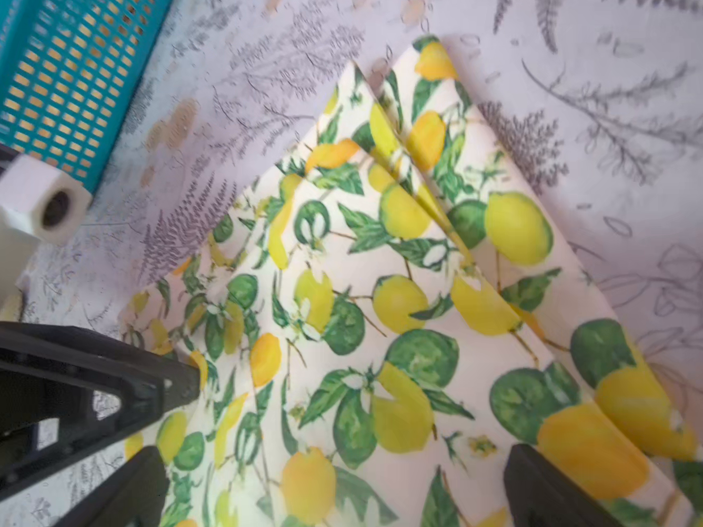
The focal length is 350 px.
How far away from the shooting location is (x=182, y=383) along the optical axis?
0.195 m

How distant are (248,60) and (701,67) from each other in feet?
0.825

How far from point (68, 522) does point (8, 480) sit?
0.243 ft

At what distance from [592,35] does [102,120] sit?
1.346 ft

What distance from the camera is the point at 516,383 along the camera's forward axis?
103 mm

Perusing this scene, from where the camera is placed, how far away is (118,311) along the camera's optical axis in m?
0.285

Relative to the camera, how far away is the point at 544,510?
8.0cm

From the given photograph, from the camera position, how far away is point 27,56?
11.21 inches

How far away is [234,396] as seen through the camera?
0.548 feet

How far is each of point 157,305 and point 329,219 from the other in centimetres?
15.0

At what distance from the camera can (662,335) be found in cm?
10.5

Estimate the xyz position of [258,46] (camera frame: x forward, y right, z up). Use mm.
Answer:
(257, -69, 149)

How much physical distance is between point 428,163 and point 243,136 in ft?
0.488

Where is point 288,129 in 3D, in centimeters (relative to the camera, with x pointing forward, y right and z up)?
(21.8, -4.0, 7.8)

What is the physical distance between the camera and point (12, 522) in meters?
0.308

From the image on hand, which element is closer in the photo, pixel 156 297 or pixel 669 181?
pixel 669 181

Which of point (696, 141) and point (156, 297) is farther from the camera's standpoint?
point (156, 297)

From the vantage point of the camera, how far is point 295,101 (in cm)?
22.0

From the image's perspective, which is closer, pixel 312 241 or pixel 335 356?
pixel 335 356

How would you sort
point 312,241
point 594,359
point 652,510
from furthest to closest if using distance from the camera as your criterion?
1. point 312,241
2. point 594,359
3. point 652,510

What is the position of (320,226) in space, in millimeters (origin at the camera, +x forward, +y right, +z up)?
(157, -15, 15)

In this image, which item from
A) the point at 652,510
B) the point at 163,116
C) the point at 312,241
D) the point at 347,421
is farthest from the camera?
the point at 163,116

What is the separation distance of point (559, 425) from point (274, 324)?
0.373 feet
